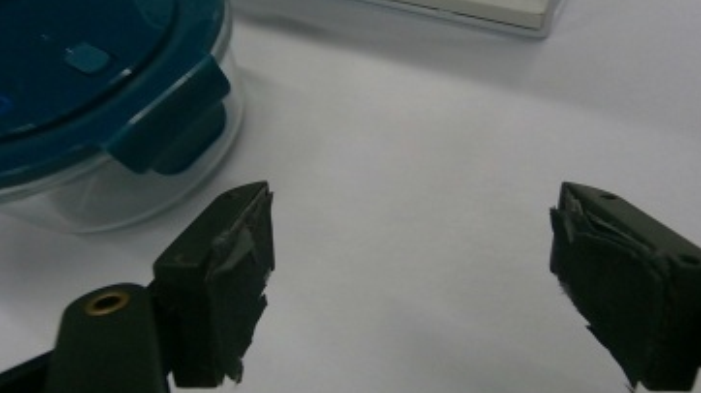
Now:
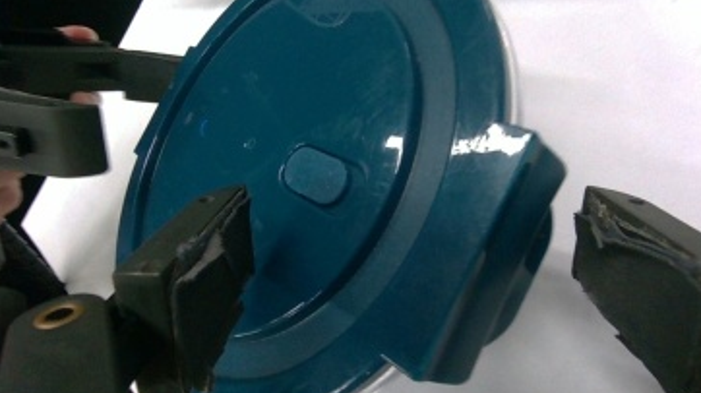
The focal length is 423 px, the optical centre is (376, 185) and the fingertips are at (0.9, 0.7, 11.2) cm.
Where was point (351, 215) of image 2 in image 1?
[103, 81]
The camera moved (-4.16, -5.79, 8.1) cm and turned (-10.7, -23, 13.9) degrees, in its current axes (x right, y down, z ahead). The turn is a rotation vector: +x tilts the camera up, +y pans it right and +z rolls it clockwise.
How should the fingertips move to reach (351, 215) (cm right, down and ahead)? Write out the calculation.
Match in image 1: (103, 81)
Lens distortion: small
With the camera's turn undone = (103, 81) rotated by (10.7, 23, -13.9) degrees = (272, 60)
Disparity in y = 60 − 215 = -155 px
Pixels from centre = 60 − 185 = -125 px
Depth = (focal length × move down − pixels from centre × move ahead) / disparity = (423 × (-5.79) − (-125) × 8.1) / (-155) = (-2449.17 − (-1012.5)) / (-155) = -1436.67 / (-155) = 9.3 cm
Right of the camera = (x − centre x) × depth / focal length = (351 − 376) × 9.3 / 423 = -0.5 cm
Down from the camera = (y − centre y) × depth / focal length = (215 − 185) × 9.3 / 423 = 0.7 cm
Offset = (right, down, depth) − fingertips = (-0.5, 0.7, 9.3) − (0.9, 0.7, 11.2) = (-1.4, 0.0, -1.9) cm
Would the fingertips close on that exact spot? yes
